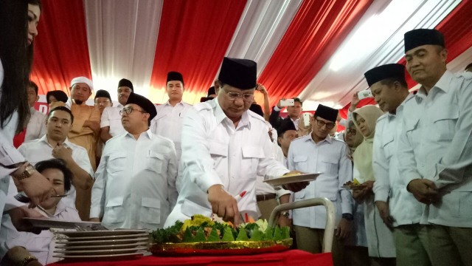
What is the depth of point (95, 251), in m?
1.070
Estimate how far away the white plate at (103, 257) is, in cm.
106.9
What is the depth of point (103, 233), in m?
1.096
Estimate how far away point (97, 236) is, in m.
1.089
